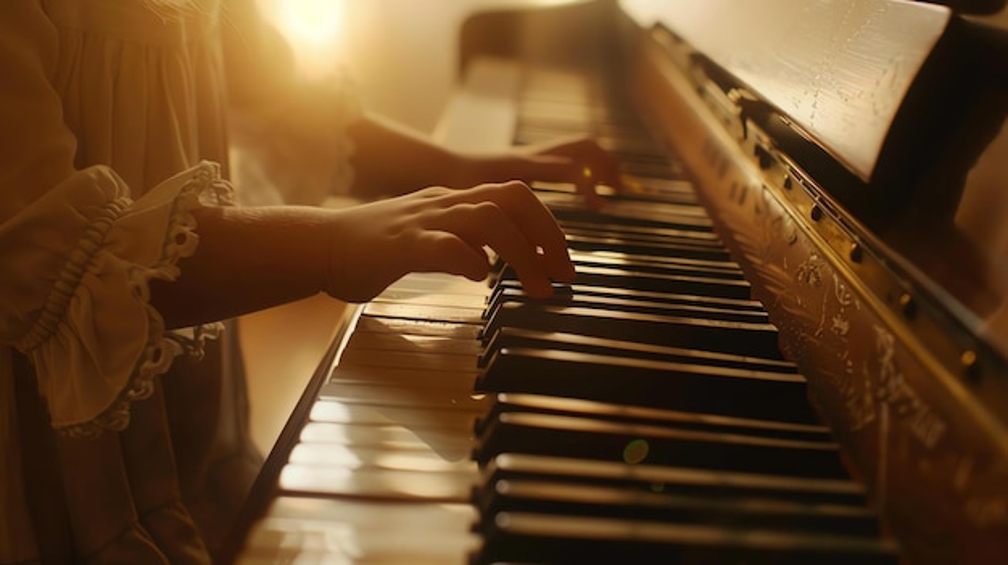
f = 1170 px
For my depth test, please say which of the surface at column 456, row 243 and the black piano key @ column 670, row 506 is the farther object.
surface at column 456, row 243
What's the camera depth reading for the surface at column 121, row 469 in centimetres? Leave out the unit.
40.3
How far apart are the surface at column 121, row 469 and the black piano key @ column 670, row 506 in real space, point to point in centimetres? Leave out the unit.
21.7
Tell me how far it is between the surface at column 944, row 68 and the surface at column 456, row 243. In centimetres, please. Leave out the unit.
13.9
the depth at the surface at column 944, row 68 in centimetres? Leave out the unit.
30.5
